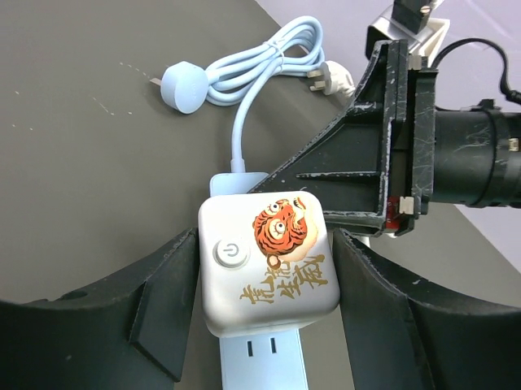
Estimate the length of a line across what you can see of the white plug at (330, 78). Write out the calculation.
True size ~ 5.4 cm
Edges: (307, 75), (353, 81)
Apparent size = sqrt((353 - 307)**2 + (81 - 75)**2) = 46 px
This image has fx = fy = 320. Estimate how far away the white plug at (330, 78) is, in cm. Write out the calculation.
Distance = focal length * true size / apparent size = 320 * 5.4 / 46 = 37.6 cm
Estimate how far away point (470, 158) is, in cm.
16.9
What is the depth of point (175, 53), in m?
0.285
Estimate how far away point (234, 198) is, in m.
0.142
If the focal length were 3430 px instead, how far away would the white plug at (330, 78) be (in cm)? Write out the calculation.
Distance = focal length * true size / apparent size = 3430 * 5.4 / 46 = 402.7 cm
